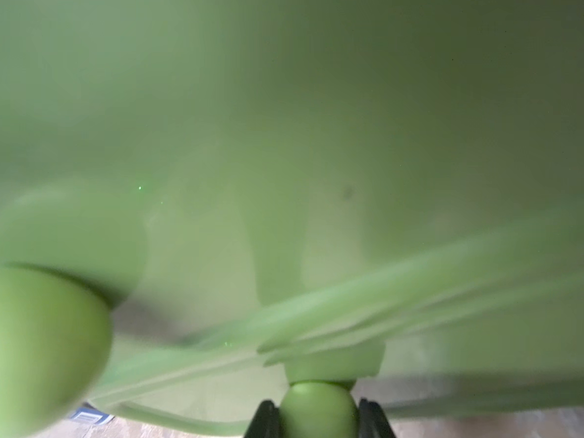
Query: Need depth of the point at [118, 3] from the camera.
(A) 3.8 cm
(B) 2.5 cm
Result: (A)
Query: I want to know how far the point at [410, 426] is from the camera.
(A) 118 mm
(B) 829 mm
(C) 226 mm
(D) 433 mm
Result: (A)
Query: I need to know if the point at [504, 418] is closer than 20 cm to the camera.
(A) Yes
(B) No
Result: (A)
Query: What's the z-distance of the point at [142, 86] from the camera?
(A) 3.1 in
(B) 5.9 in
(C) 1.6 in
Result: (C)
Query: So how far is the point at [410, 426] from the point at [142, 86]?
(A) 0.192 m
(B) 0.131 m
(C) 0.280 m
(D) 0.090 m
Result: (B)
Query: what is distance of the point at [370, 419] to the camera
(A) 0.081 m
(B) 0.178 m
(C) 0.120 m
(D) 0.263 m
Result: (A)
